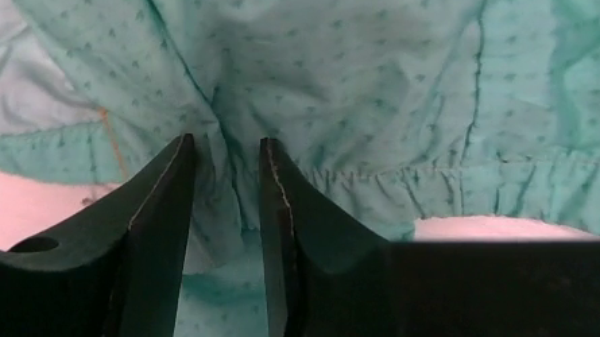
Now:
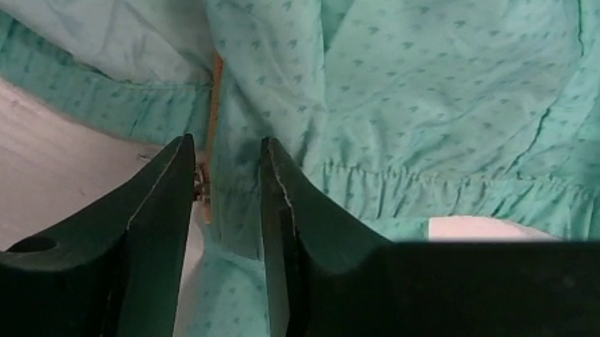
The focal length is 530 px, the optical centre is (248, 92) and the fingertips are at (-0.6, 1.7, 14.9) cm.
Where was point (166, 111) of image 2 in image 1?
[62, 153]
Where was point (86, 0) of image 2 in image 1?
out of view
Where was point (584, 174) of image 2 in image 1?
out of view
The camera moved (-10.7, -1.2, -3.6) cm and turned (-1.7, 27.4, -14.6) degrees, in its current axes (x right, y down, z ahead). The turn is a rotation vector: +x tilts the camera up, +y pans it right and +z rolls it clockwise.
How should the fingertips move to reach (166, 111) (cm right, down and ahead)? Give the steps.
In image 1: (62, 153)
Lens distortion: small
With the camera's turn undone = (62, 153) rotated by (1.7, -27.4, 14.6) degrees = (-324, 49)
Parallax in x = -324 - 166 = -490 px
Pixels from centre = -324 - 248 = -572 px
Depth = (focal length * move right - pixels from centre * move ahead) / parallax = (530 * (-10.7) - (-572) * (-3.6)) / (-490) = (-5671 - 2059.2) / (-490) = -7730.2 / (-490) = 15.8 cm
Right of the camera = (x - centre x) * depth / focal length = (166 - 248) * 15.8 / 530 = -2.4 cm
Down from the camera = (y - centre y) * depth / focal length = (111 - 92) * 15.8 / 530 = 0.6 cm
From the fingertips = (right, down, depth) - fingertips = (-2.4, 0.6, 15.8) - (-0.6, 1.7, 14.9) = (-1.8, -1.1, 0.9) cm
If I closed now, would that point be between the fingertips? maybe
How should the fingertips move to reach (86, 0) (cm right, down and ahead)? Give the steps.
In image 1: out of view, so can't triangulate
Depth ~ 15.0 cm
Right of the camera = (x - centre x) * depth / focal length = (86 - 248) * 15.0 / 530 = -4.6 cm
Down from the camera = (y - centre y) * depth / focal length = (0 - 92) * 15.0 / 530 = -2.6 cm
From the fingertips = (right, down, depth) - fingertips = (-4.6, -2.6, 15.0) - (-0.6, 1.7, 14.9) = (-4.0, -4.3, 0.1) cm
If I closed now, would that point be between the fingertips? no
